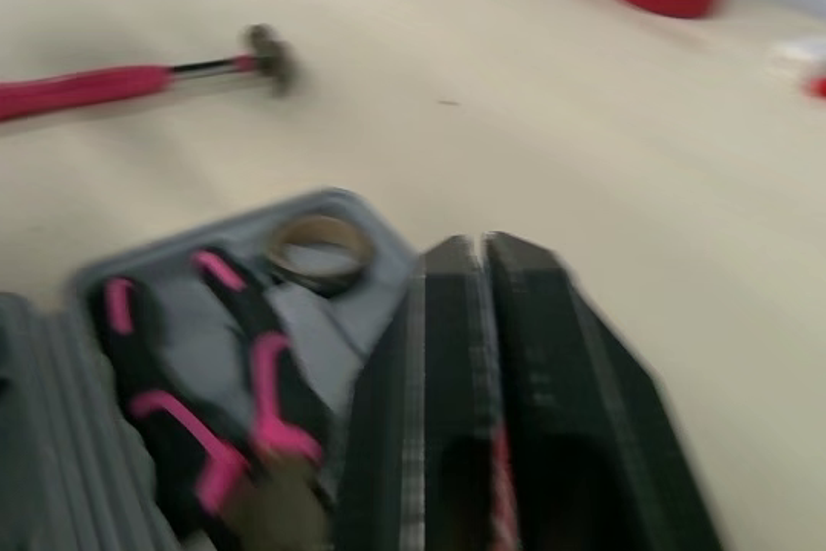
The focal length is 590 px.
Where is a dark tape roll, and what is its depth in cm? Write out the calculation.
Position in the image: (308, 230)
Edges: (272, 233), (365, 272)
Size in the image = sqrt((365 - 272)^2 + (272 - 233)^2) = 101 px
Real size: about 4.0 cm
Distance = focal length * real size / size in the image = 590 * 4.0 / 101 = 23.4 cm
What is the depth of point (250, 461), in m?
0.16
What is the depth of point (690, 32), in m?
0.50
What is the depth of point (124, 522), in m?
0.15
